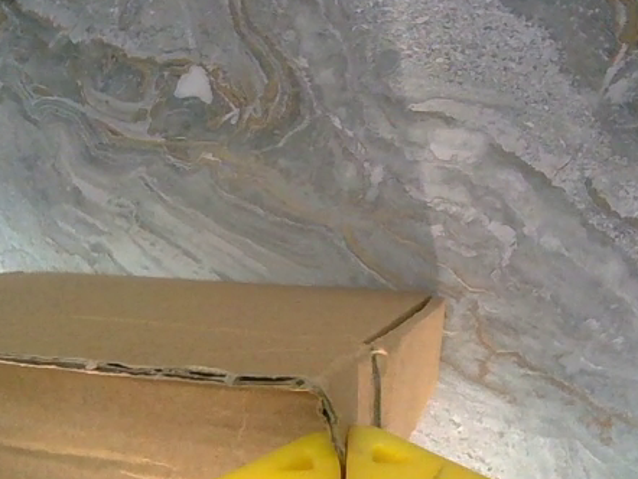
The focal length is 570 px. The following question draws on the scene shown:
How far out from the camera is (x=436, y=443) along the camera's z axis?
240 millimetres

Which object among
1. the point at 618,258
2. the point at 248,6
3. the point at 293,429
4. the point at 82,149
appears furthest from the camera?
the point at 82,149

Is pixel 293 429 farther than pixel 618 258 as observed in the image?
No

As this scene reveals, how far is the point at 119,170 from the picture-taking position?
0.295m

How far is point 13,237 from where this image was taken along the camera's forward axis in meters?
0.314

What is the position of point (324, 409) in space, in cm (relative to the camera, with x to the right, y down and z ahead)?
(0.1, 2.8, 9.2)

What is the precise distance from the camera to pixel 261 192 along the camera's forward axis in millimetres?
270

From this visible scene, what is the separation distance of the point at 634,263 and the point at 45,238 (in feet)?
0.943

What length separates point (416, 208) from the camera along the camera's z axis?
24.7 cm

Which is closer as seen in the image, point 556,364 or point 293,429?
point 293,429

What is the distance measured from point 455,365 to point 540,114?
0.367ft

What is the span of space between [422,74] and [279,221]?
9.3cm

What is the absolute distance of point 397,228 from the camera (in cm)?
24.9

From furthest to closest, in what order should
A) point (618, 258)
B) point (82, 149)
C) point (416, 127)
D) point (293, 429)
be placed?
point (82, 149)
point (416, 127)
point (618, 258)
point (293, 429)

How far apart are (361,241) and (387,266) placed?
16 millimetres

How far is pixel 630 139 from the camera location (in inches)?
8.75

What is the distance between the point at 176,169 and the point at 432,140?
127mm

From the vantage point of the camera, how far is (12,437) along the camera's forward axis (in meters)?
0.116

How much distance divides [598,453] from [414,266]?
0.106 m

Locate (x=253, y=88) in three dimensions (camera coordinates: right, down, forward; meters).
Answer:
(-0.032, -0.073, 0.274)

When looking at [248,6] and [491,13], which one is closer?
[491,13]

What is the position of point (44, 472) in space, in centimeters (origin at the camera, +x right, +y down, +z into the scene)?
(-5.7, 4.8, 11.7)

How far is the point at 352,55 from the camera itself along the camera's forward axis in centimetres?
25.9
